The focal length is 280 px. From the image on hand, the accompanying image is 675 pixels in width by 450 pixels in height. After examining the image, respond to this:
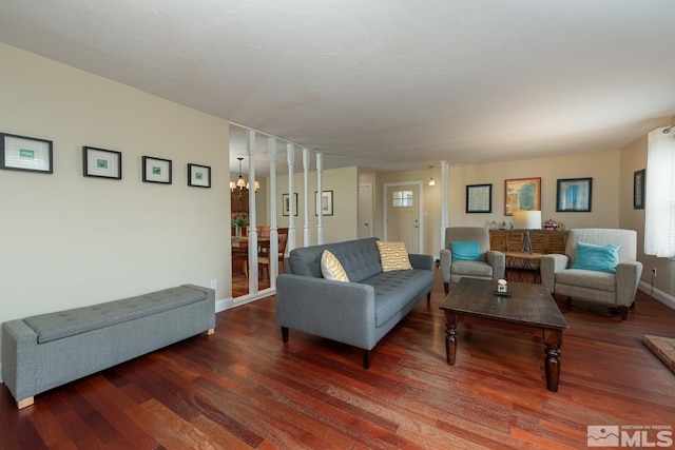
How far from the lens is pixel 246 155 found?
545cm

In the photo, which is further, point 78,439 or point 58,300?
point 58,300

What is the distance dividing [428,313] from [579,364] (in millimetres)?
1326

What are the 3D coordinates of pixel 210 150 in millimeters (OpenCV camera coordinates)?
(-1450, -854, 3232)

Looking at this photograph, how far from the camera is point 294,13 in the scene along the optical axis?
158cm

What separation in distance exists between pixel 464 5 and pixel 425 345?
237 centimetres

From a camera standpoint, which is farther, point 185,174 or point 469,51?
point 185,174

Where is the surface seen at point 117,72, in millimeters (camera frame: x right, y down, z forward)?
(-1748, -1216, 2252)

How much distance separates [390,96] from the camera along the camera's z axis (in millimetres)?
2664

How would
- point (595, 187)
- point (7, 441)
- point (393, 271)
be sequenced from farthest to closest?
point (595, 187)
point (393, 271)
point (7, 441)

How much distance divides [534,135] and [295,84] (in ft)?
11.1

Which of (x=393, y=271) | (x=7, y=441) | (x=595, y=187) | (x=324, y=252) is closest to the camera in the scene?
(x=7, y=441)

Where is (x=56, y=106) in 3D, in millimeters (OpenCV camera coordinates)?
(-2129, -895, 2146)

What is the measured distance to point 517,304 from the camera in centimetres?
217

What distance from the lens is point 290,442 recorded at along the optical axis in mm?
1398

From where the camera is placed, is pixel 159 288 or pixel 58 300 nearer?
pixel 58 300

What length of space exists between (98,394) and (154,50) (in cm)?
229

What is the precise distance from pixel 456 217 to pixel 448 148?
2.27m

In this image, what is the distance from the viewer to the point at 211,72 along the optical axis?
2225 mm

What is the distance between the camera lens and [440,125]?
3.53m

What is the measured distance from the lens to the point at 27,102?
2.02 metres

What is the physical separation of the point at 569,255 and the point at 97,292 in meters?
5.21

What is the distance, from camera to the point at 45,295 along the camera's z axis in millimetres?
2104
